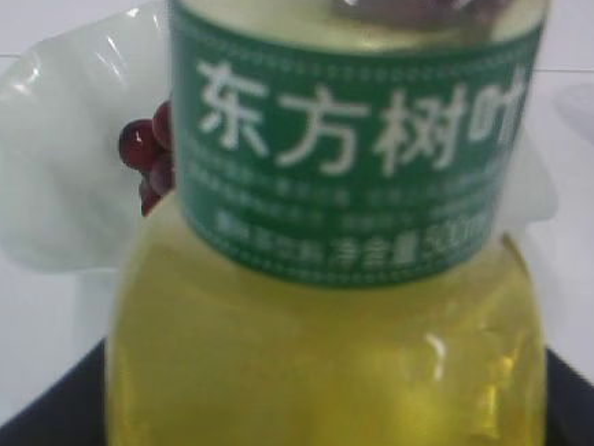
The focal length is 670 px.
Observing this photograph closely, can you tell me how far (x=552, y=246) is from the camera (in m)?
0.314

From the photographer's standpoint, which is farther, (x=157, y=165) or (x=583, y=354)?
(x=583, y=354)

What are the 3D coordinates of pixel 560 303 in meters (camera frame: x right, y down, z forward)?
(0.111, 0.034, 0.287)

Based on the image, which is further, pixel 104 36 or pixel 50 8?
pixel 50 8

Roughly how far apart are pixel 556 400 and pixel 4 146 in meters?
0.202

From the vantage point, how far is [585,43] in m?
0.498

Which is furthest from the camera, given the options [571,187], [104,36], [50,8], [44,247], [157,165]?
[50,8]

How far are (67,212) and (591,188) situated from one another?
263 mm

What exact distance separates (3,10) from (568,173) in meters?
0.348

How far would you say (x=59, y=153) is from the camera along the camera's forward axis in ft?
0.865

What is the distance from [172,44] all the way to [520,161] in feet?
0.568

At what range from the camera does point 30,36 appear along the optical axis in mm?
395

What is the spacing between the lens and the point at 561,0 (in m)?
0.557

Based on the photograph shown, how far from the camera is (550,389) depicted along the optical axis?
0.090m

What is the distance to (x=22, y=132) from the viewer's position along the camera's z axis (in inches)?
9.86

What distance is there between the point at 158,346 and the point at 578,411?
0.195ft

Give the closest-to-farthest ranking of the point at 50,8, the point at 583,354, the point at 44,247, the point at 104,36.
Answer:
the point at 44,247
the point at 583,354
the point at 104,36
the point at 50,8

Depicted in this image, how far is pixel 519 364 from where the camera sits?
9.6cm

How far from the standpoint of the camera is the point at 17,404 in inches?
8.64

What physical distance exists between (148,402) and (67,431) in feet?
0.071

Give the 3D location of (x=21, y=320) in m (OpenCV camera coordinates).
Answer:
(-0.097, 0.034, 0.243)

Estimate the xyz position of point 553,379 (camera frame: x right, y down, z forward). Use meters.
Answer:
(0.034, 0.021, 0.092)
